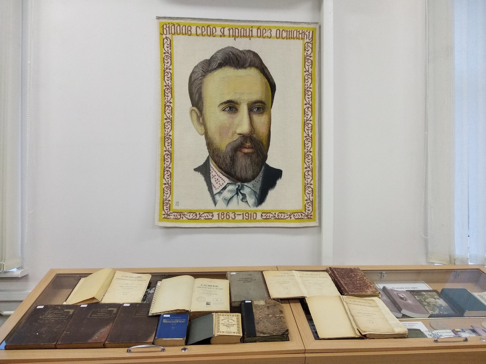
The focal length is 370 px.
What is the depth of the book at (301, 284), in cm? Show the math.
Edges: (266, 285), (335, 285)
True span ≈ 34.5 cm
Apparent span = 335 - 266 = 69 px
Depth = focal length · true span / apparent span = 370 · 34.5 / 69 = 185.0 cm
